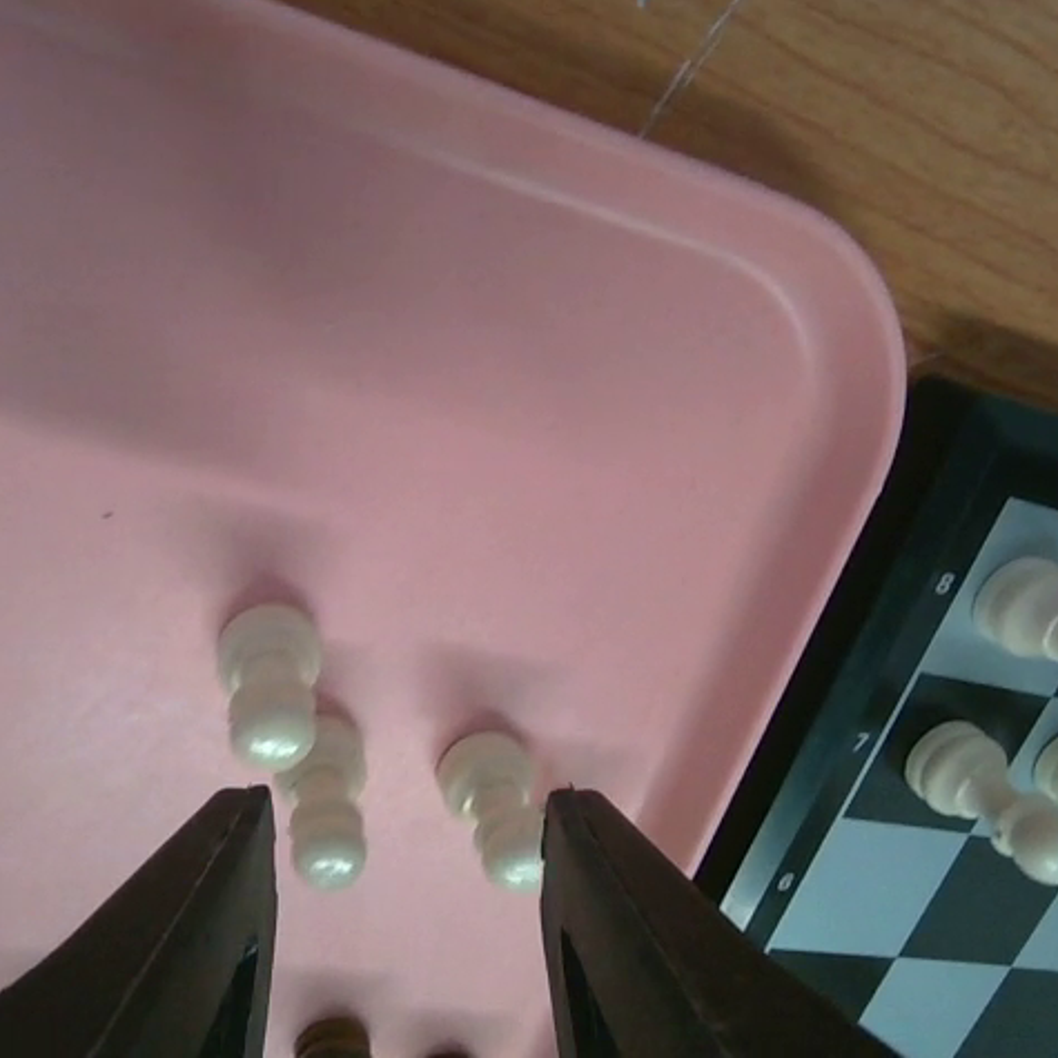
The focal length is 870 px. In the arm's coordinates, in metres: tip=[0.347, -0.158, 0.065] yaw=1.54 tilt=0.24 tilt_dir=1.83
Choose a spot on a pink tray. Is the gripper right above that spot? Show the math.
Pink tray: pixel (130, 312)
Going straight down, the gripper lands at: (342, 635)
Gap right in the image ≈ -0.028 m
Gap up in the image ≈ 0.052 m
Image right, in the arm's axes = (cos(yaw), sin(yaw)) = (cos(1.54), sin(1.54)) = (0.031, 1.000)
Image up, in the arm's axes = (-sin(yaw), cos(yaw)) = (-1.000, 0.031)
Move = gap right × image right + gap up × image up = -0.028 × (0.031, 1.000) + 0.052 × (-1.000, 0.031) = (-0.053, -0.026) m
Goal = tip + move = (0.347, -0.158) + (-0.053, -0.026) = (0.294, -0.184) m
Length of the move = √((-0.053)² + (-0.026)²) = 0.059 m
Lined up (within 0.02 m)? 0.059 ≥ 0.02, so no
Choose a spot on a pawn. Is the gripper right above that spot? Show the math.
Pawn: pixel (956, 769)
Going straight down, the gripper lands at: (342, 635)
Gap right in the image ≈ 0.103 m
Gap up in the image ≈ -0.027 m
Image right, in the arm's axes = (cos(yaw), sin(yaw)) = (cos(1.54), sin(1.54)) = (0.031, 1.000)
Image up, in the arm's axes = (-sin(yaw), cos(yaw)) = (-1.000, 0.031)
Move = gap right × image right + gap up × image up = 0.103 × (0.031, 1.000) + (-0.027) × (-1.000, 0.031) = (0.030, 0.102) m
Goal = tip + move = (0.347, -0.158) + (0.030, 0.102) = (0.377, -0.056) m
Length of the move = √(0.030² + 0.102²) = 0.106 m
Lined up (within 0.02 m)? 0.106 ≥ 0.02, so no
